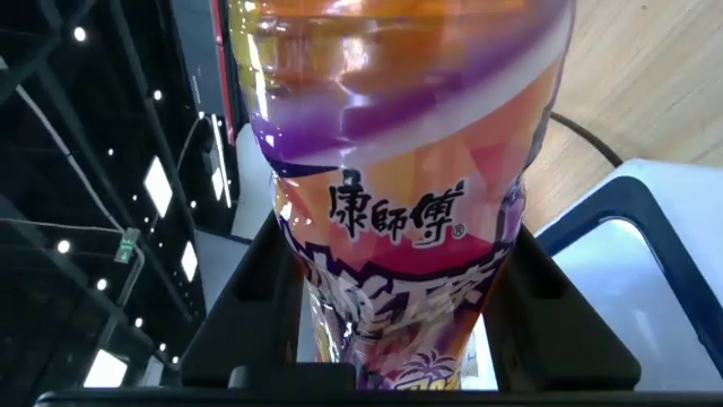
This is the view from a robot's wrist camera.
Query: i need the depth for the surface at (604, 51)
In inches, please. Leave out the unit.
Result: 10.2
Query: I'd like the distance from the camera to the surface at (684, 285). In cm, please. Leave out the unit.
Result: 11.5
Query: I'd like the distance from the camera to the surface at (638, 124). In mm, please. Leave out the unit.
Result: 225
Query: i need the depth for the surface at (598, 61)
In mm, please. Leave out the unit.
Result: 265
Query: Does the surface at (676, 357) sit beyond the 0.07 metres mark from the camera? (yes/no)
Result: Yes.
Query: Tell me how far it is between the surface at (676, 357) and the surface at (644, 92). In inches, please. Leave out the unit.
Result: 6.8
